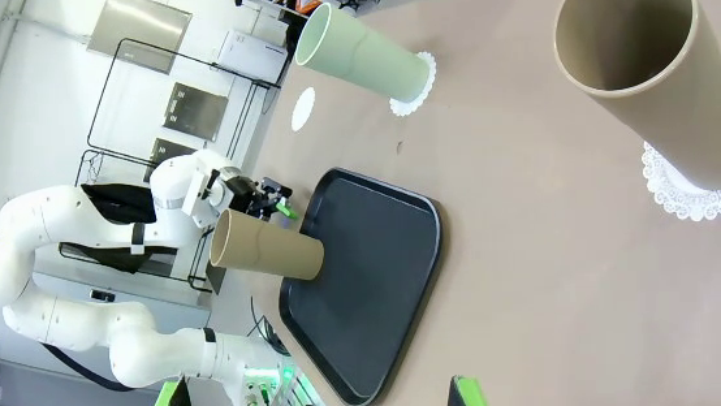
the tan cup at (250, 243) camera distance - 65.0 cm
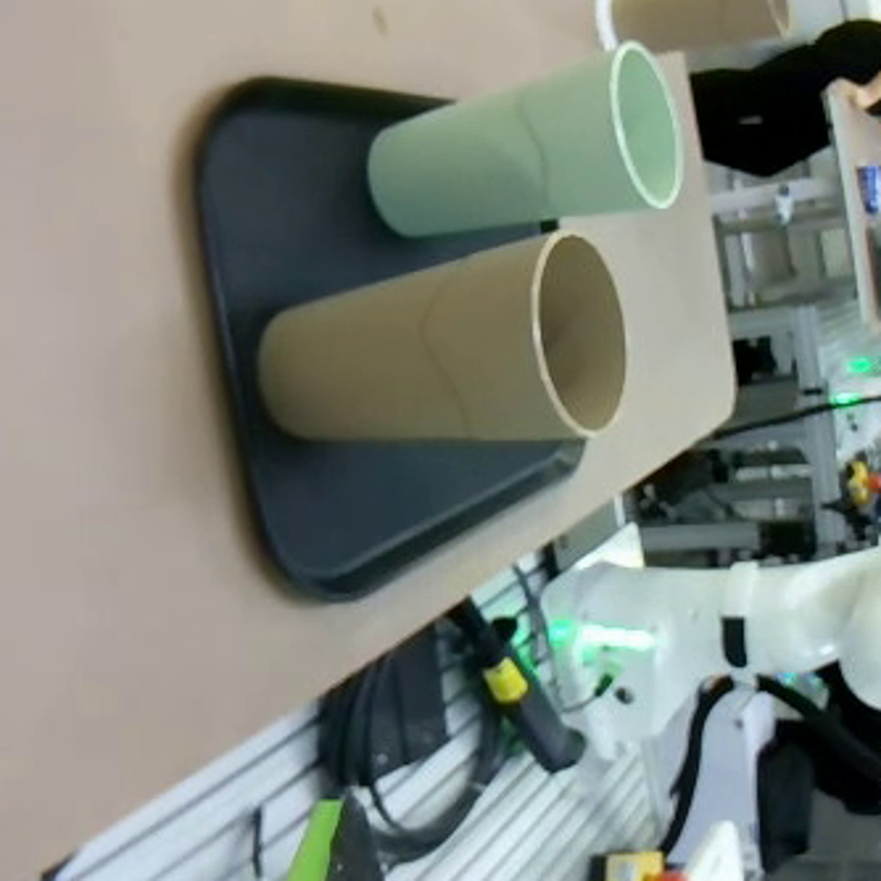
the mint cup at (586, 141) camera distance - 44.3 cm
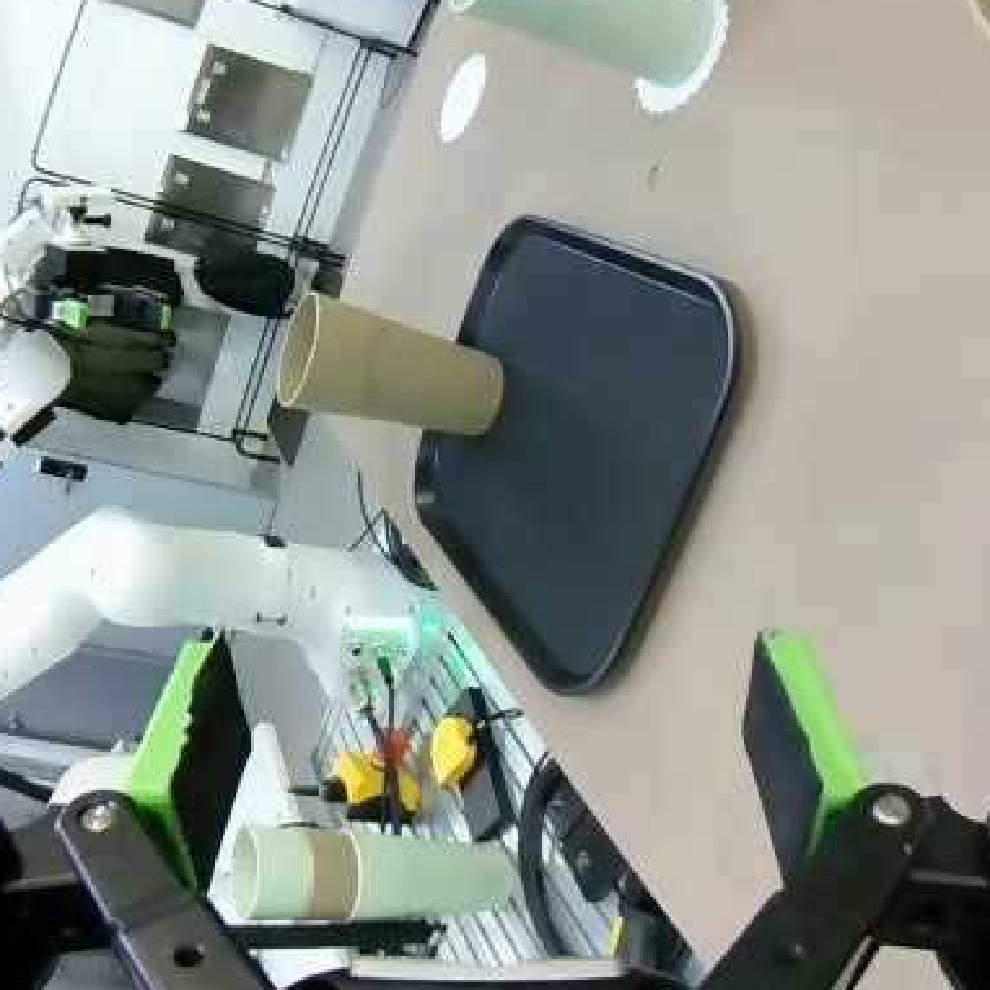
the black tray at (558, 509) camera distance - 61.6 cm
